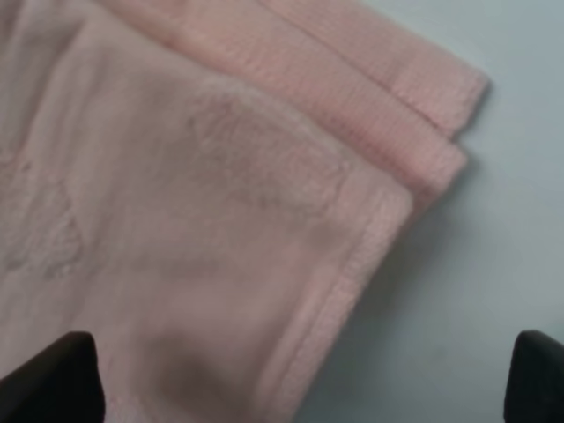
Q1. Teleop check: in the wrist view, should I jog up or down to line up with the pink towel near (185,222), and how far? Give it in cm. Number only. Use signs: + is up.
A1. +2.2

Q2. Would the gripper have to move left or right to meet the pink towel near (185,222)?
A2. left

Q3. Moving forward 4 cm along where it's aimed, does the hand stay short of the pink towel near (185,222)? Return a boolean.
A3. false

